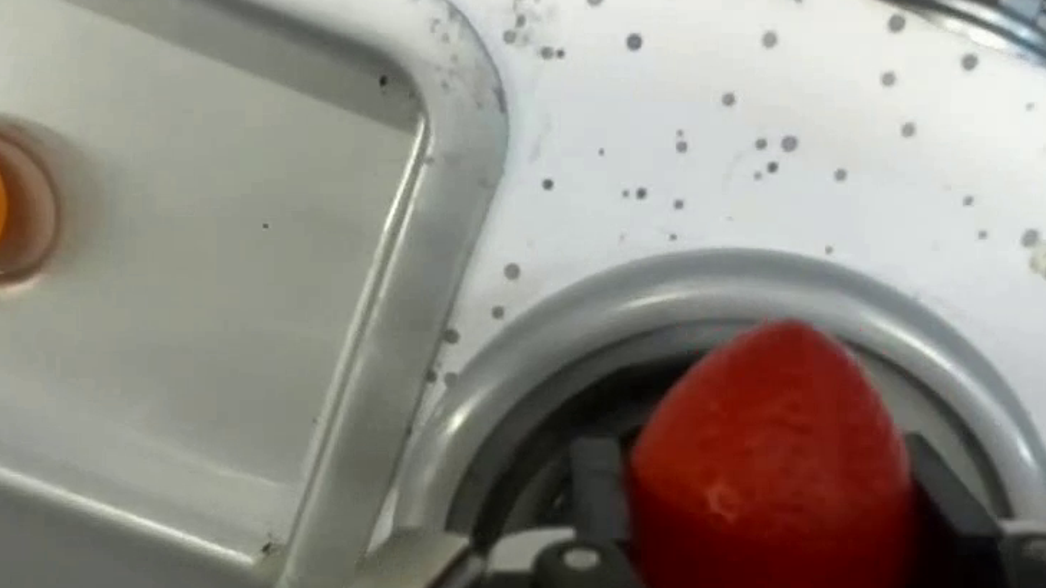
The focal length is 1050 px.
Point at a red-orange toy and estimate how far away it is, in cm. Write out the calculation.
Location: (771, 491)
Edge pixels: (649, 417), (907, 578)
Size in the image = √((907 - 649)² + (578 - 417)²) = 304 px
Actual size ≈ 4.5 cm
Distance from the camera = focal length · actual size / size in the image = 1050 · 4.5 / 304 = 15.5 cm
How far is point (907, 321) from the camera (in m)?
0.200
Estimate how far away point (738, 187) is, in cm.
20.3
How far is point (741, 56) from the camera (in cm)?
19.7
